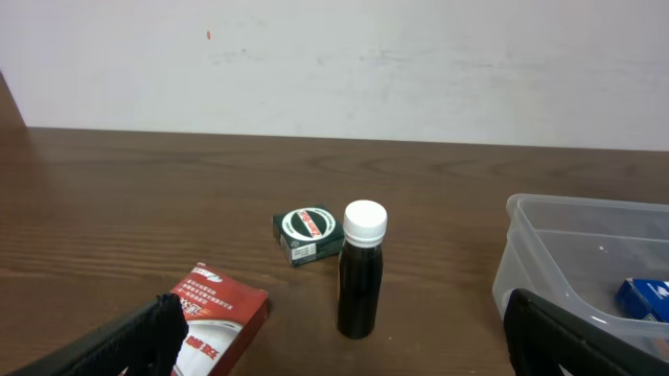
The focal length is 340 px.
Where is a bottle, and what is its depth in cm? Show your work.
Pixel: (366, 217)
Edge pixels: (339, 268), (382, 271)
Apparent size = √((382 - 339)² + (271 - 268)²) = 43 px
Real size ≈ 3.1 cm
Depth = focal length × real size / apparent size = 340 × 3.1 / 43 = 24.5 cm
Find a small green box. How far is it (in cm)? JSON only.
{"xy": [307, 229], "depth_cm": 35.1}
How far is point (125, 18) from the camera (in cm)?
51.9
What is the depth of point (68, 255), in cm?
34.1
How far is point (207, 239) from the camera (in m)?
0.371
